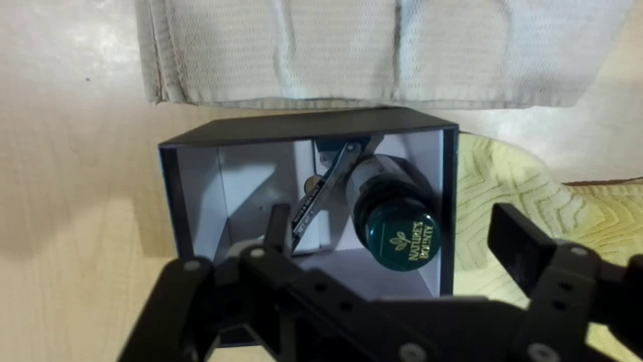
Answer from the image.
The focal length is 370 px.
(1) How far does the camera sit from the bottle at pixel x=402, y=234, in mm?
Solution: roughly 198 millimetres
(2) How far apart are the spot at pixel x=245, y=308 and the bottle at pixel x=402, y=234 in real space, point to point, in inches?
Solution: roughly 4.2 inches
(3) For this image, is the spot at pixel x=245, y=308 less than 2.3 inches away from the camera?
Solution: no
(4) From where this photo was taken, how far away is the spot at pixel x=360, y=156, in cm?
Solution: roughly 28.2 centimetres
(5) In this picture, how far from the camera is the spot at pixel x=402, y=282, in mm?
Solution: roughly 268 millimetres
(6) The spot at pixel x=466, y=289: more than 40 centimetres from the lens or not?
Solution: no
